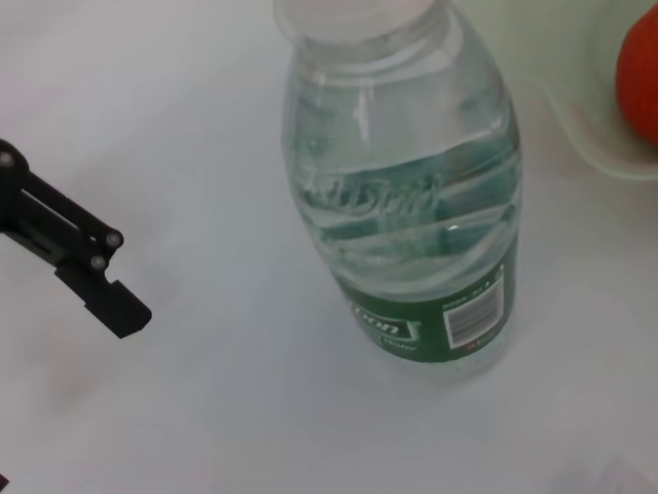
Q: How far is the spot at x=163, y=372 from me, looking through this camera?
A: 10.5 inches
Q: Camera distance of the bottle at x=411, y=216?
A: 5.7 inches
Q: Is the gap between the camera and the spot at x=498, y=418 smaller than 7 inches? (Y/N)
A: N
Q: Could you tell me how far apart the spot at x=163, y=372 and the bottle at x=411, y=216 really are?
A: 6.4 inches
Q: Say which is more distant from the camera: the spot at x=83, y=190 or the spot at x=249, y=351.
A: The spot at x=83, y=190
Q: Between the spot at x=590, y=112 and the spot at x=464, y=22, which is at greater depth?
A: The spot at x=464, y=22
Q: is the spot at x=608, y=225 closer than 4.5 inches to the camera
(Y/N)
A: N
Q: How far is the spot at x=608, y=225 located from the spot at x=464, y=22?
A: 5.3 inches
